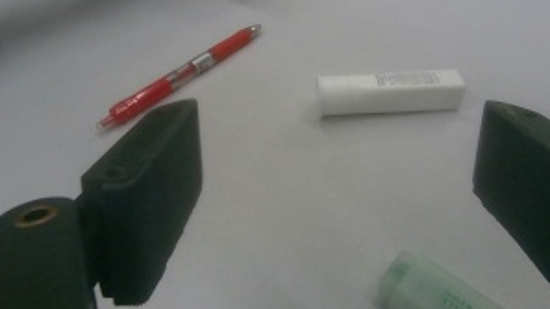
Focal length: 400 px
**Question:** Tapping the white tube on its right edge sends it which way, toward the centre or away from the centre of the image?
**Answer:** Toward the centre

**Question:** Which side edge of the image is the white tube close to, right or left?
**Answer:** Right

